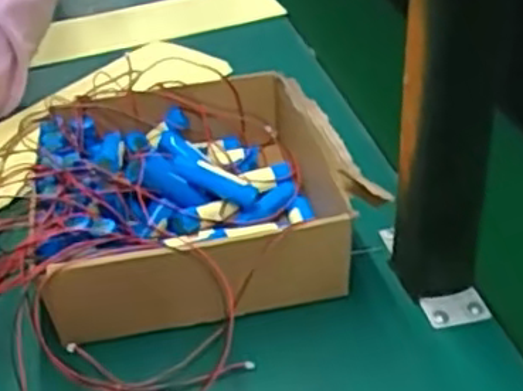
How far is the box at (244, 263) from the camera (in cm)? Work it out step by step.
Edges: (43, 279), (353, 225)
True span ~ 23.1 cm
Span in pixels = sqrt((353 - 43)**2 + (279 - 225)**2) = 315 px
Focal length ~ 800 px
Depth = focal length * true span / span in pixels = 800 * 23.1 / 315 = 58.7 cm
